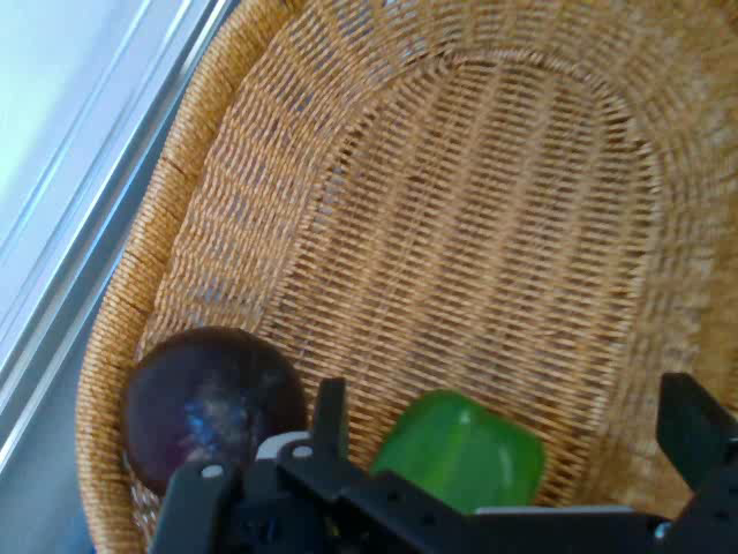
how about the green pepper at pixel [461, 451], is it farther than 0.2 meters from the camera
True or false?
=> True
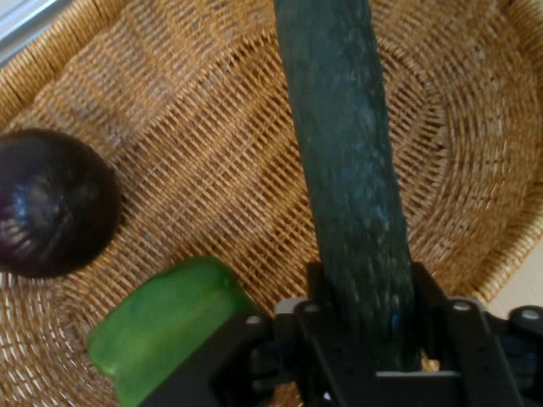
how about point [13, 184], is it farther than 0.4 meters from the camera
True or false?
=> False
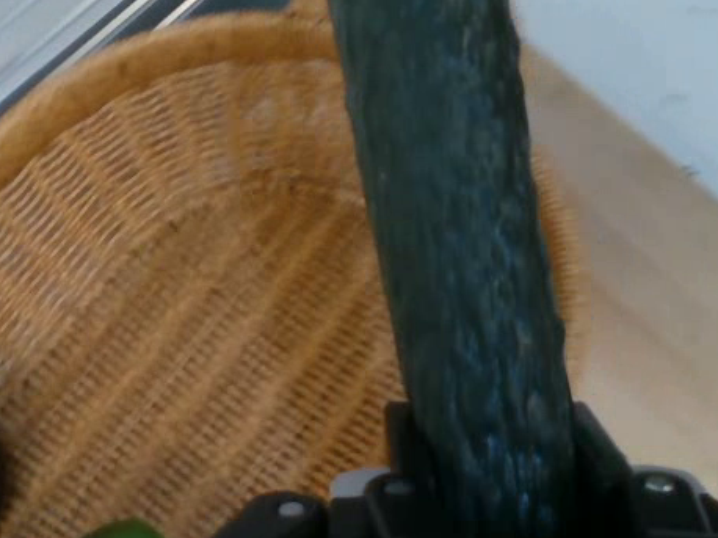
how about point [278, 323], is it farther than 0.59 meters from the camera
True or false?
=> False
